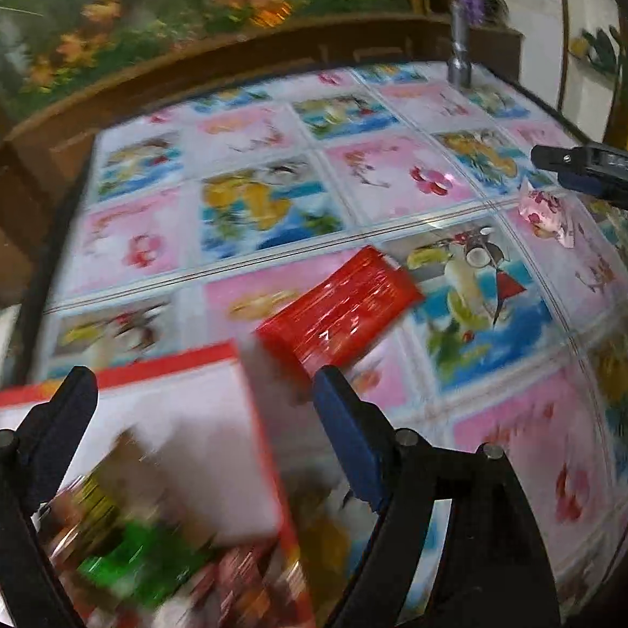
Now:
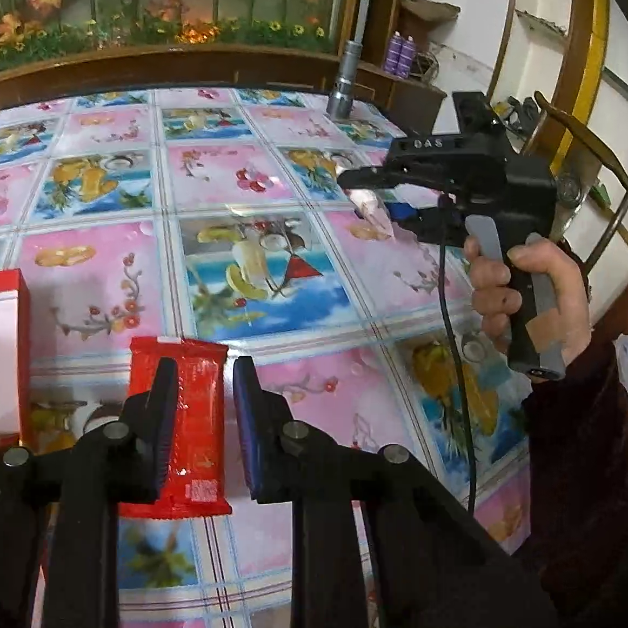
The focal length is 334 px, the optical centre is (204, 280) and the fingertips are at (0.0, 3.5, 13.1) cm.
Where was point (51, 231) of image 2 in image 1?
[237, 273]
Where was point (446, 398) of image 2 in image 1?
[621, 403]
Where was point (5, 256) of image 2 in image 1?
[185, 312]
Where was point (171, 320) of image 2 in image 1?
[412, 370]
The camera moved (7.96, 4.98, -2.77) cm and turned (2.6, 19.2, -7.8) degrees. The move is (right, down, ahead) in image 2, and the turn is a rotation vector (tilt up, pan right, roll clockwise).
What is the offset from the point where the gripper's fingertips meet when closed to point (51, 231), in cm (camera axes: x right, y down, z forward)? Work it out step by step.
Same point in image 1: (237, 273)
Lens distortion: too large to triangulate
Depth by eye ≈ 28.7 cm
Right of the camera ≈ -14.3 cm
Down from the camera ≈ -4.6 cm
Offset = (right, down, depth) − fingertips = (-14.3, -4.6, 28.7) − (0.0, 3.5, 13.1) = (-14.3, -8.1, 15.6) cm
Would closing now pinch that exact spot? no
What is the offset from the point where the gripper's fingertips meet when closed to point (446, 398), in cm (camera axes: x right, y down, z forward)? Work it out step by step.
Same point in image 1: (621, 403)
Lens distortion: too large to triangulate
Depth by eye ≈ 18.8 cm
Right of the camera ≈ 18.1 cm
Down from the camera ≈ 8.8 cm
Offset = (right, down, depth) − fingertips = (18.1, 8.8, 18.8) − (0.0, 3.5, 13.1) = (18.1, 5.3, 5.7) cm
Would closing now pinch that exact spot? no
